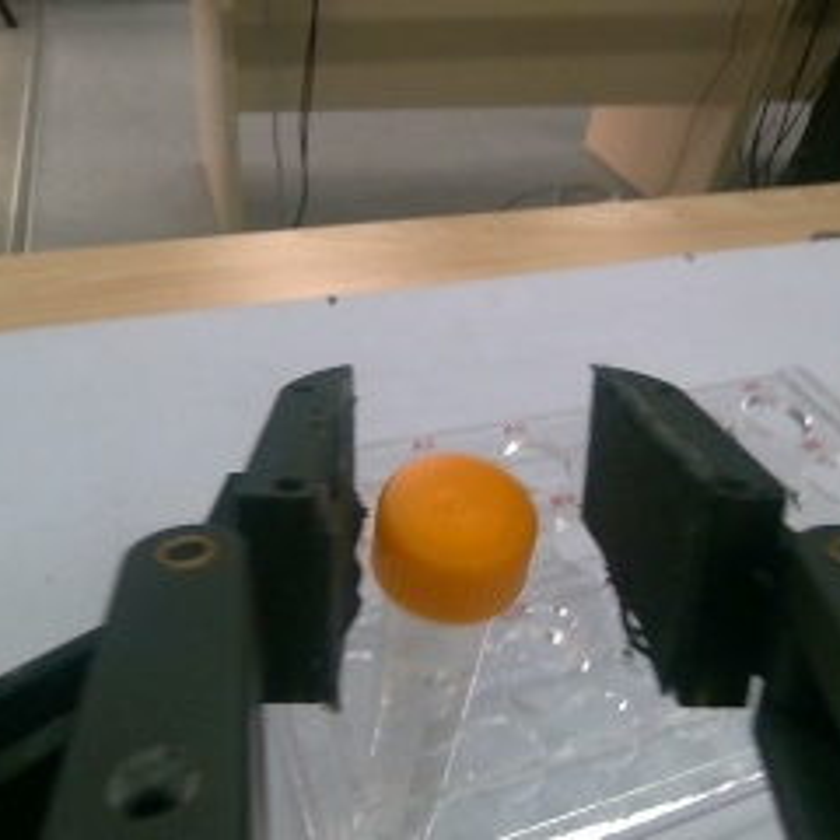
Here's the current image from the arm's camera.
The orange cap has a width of 20 mm.
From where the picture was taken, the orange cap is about 96 mm away.
